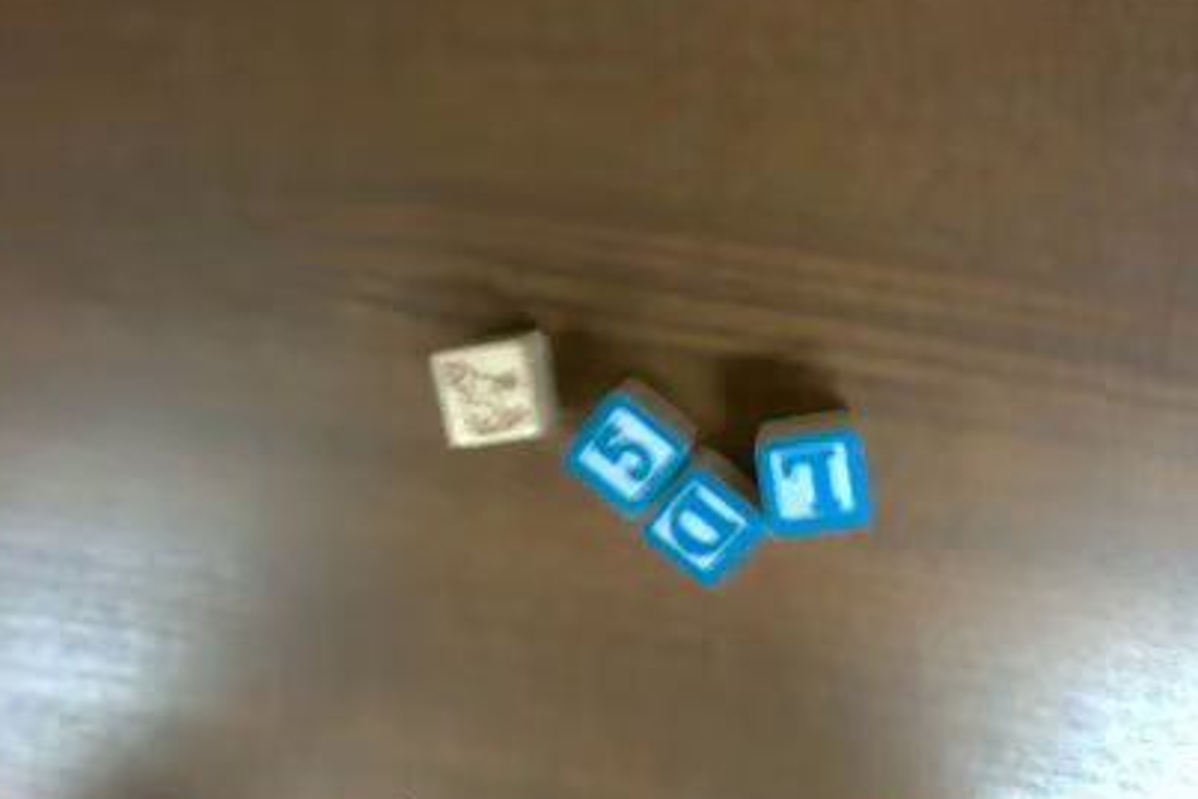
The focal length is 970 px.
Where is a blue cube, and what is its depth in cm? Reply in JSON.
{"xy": [813, 467], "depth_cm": 27.4}
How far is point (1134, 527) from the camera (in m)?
0.300
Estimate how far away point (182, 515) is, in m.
0.361
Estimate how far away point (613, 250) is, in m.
0.301
